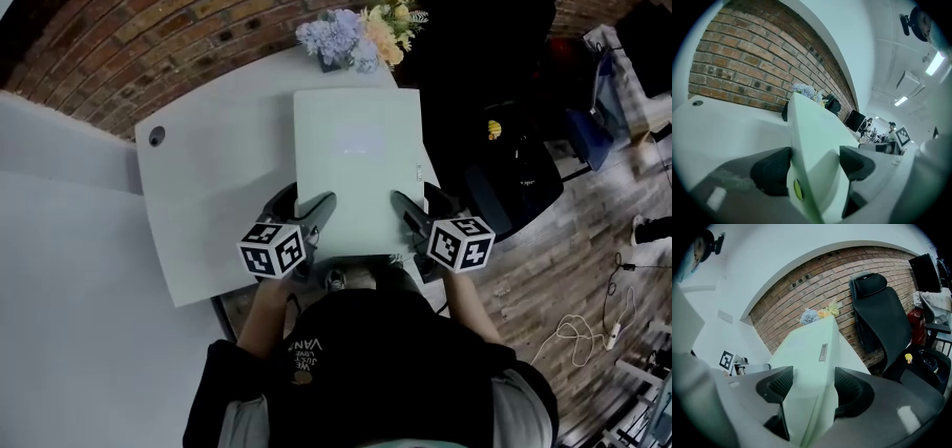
| point column 805, row 69 range from camera | 0.455 m |
| camera range to point column 844, row 100 | 1.149 m |
| straight-line distance point column 820, row 76 to point column 832, row 135 | 0.593 m |
| point column 820, row 76 z distance from camera | 0.574 m |
| point column 863, row 65 vs point column 773, row 84 farther | point column 863, row 65 |
